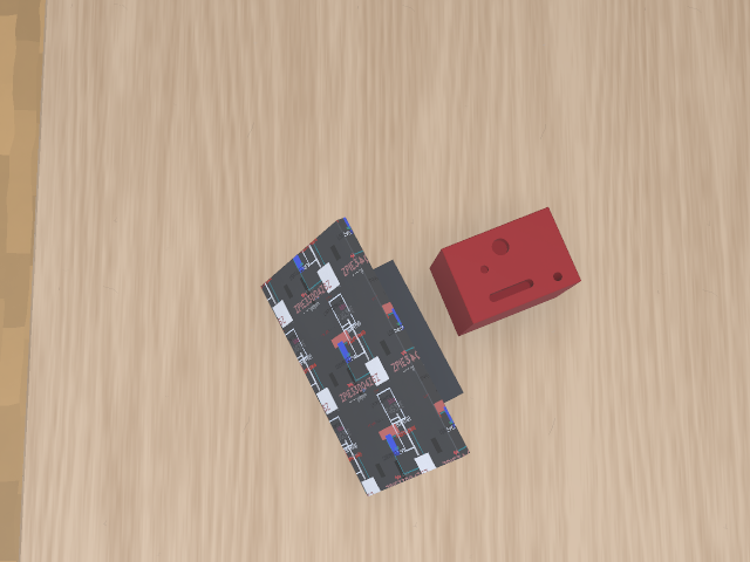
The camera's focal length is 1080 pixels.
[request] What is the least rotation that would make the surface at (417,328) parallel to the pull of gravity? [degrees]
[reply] 90°
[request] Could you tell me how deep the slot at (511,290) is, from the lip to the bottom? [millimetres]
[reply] 12 millimetres
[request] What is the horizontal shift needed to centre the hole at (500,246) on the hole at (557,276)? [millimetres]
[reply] 43 millimetres
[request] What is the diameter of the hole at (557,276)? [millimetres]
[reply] 6 millimetres
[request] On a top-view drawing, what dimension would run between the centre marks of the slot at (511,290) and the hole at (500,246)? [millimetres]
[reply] 31 millimetres
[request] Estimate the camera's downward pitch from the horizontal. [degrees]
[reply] 80°
